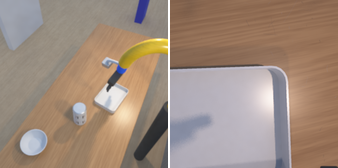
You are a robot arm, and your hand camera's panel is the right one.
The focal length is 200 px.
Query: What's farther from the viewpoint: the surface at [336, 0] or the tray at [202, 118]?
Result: the surface at [336, 0]
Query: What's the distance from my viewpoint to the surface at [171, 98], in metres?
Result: 0.216 metres
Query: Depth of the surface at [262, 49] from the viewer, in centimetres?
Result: 24.3 centimetres
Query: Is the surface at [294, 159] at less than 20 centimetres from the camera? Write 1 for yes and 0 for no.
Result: 0
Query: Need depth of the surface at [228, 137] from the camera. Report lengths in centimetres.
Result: 23.2 centimetres
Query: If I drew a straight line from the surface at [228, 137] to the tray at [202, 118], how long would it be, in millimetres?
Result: 38 millimetres
